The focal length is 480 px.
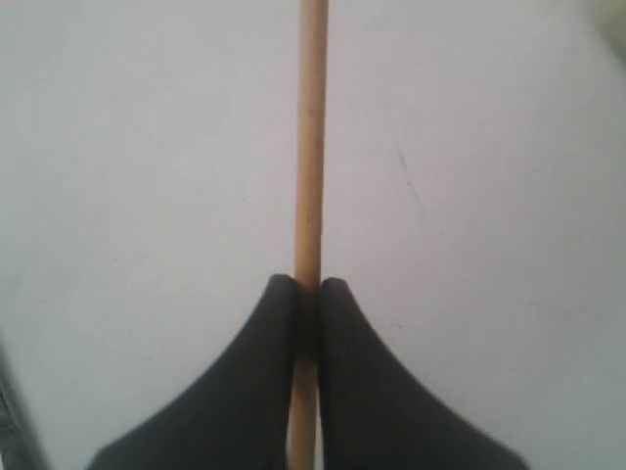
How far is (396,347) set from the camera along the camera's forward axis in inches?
8.44

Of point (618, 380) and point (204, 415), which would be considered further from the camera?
point (618, 380)

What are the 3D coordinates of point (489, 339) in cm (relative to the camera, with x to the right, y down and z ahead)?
(7.9, 5.5, 21.7)

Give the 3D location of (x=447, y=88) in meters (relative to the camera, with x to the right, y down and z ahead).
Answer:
(0.060, -0.056, 0.213)

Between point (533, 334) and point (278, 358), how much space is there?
6.80 inches

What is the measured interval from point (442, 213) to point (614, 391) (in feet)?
0.37

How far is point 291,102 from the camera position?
0.695 ft

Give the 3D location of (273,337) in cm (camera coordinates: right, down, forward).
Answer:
(-0.7, 2.2, 8.9)

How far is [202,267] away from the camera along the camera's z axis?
210mm

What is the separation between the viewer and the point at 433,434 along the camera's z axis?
61 millimetres

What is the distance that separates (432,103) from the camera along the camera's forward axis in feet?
0.70

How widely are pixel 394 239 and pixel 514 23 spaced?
0.11m

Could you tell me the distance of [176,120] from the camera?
0.21m

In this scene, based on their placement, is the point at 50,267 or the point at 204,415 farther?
the point at 50,267

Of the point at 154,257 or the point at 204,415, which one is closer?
the point at 204,415

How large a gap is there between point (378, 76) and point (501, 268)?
0.332 ft

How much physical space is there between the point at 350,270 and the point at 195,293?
0.225 feet

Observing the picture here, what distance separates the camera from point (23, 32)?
20.3 centimetres

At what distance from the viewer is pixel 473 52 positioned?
21.3 cm

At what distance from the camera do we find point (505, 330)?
0.22 metres

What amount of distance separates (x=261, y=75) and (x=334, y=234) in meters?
0.08
